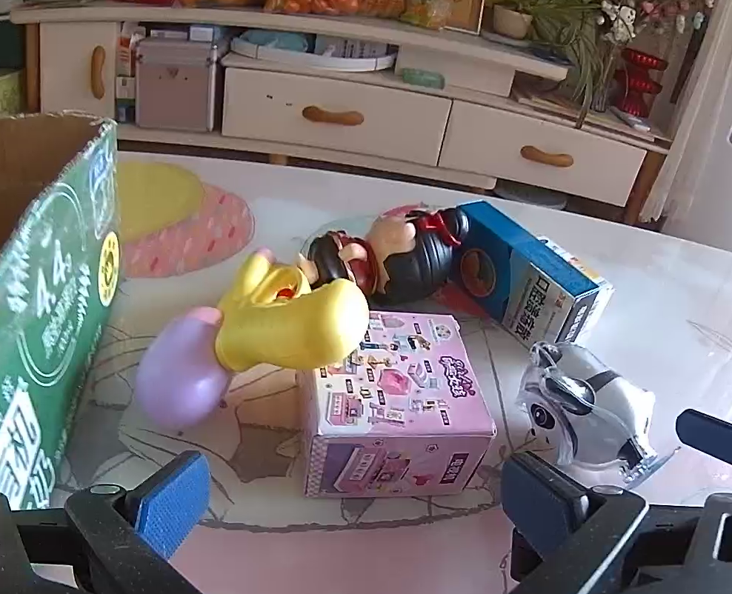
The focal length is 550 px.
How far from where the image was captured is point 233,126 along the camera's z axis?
4.088ft

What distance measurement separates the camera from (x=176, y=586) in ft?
0.219

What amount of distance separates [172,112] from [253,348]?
1.234 m

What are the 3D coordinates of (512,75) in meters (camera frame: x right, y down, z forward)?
(0.328, -0.509, 1.179)

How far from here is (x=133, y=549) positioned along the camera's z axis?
7.5 centimetres

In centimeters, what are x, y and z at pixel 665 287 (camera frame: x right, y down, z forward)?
(23.0, -1.3, 39.0)

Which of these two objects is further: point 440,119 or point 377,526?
point 440,119

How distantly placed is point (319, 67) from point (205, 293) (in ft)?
3.390

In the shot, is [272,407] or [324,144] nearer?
[272,407]

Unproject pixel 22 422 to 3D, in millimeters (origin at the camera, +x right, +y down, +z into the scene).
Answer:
(-103, 35, 142)

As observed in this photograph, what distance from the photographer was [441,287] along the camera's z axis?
30.3 centimetres

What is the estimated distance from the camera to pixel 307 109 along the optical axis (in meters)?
1.216

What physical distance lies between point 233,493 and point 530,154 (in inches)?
46.98

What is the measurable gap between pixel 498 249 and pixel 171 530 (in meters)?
0.228

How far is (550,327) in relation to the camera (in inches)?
10.83

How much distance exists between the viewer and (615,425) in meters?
0.200

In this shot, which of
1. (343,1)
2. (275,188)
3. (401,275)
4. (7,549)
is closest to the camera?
(7,549)

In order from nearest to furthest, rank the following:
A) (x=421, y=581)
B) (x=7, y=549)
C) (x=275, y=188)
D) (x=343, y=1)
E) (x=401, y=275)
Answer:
(x=7, y=549)
(x=421, y=581)
(x=401, y=275)
(x=275, y=188)
(x=343, y=1)

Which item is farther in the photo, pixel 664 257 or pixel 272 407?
pixel 664 257

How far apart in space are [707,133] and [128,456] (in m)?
1.512

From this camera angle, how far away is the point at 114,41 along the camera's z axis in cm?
116.8

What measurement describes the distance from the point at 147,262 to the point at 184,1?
1.136m

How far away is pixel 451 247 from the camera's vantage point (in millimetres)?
305
